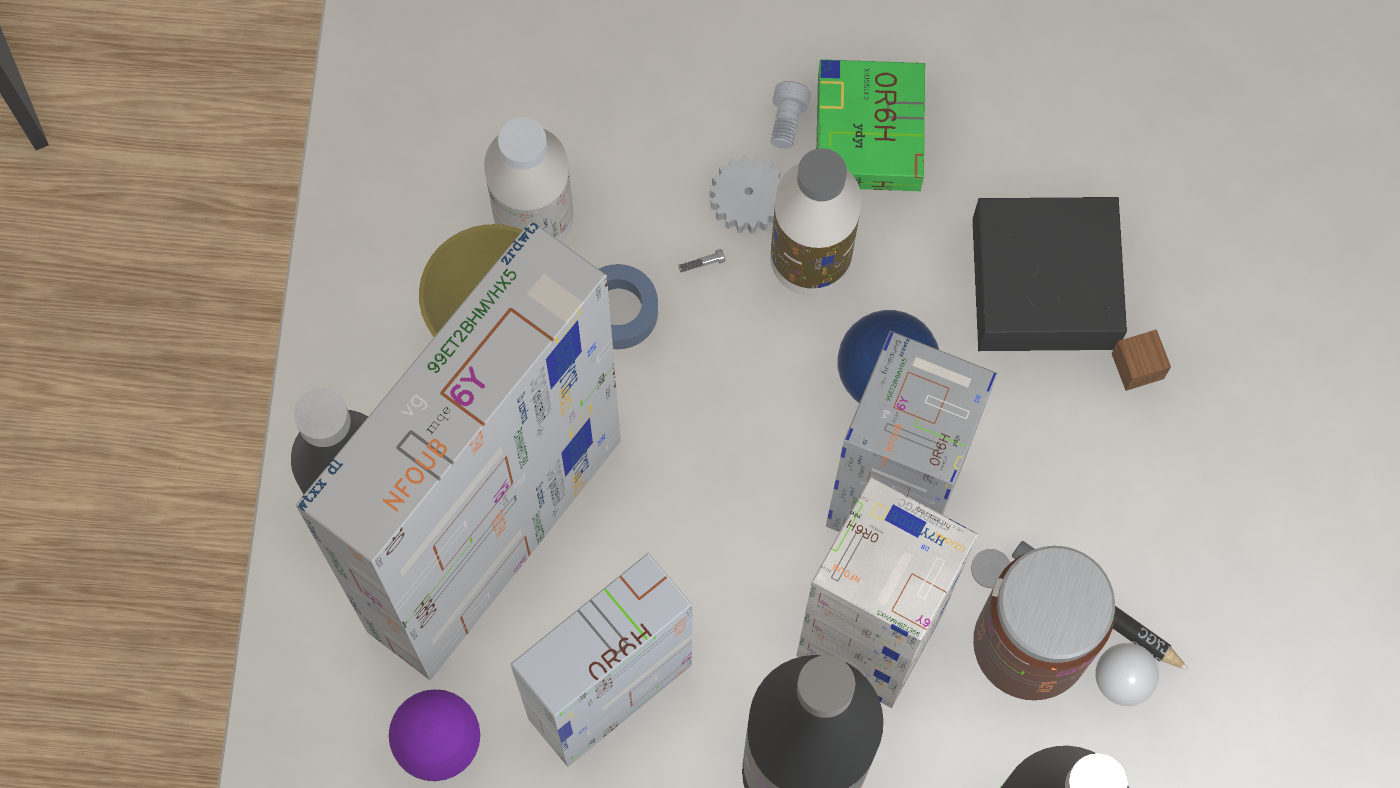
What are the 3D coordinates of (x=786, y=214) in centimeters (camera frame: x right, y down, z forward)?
(5.4, -11.2, 166.0)

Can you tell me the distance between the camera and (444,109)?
1803mm

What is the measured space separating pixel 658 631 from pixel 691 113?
43.7 centimetres

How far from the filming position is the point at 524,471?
1.547 metres

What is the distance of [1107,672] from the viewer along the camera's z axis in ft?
5.444

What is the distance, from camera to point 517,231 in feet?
5.473

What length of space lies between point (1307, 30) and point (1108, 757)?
66.0 cm

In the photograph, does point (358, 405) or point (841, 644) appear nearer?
point (841, 644)

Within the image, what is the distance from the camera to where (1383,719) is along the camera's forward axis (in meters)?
1.686

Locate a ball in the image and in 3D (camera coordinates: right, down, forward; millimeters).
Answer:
[1127,674], at (266, 175, 1653)

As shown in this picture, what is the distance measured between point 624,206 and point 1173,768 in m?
0.515

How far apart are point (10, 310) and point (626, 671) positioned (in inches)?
49.33

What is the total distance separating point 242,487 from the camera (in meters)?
2.546

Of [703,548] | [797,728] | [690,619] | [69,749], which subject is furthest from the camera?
[69,749]

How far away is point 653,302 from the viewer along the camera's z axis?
174.4cm

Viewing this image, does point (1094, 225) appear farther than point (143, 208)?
No

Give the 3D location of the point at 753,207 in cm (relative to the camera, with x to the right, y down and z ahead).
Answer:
(3.6, -12.4, 177.0)

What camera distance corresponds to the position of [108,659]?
2.497 m

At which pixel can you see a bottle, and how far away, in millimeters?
[815,223], 1651 millimeters
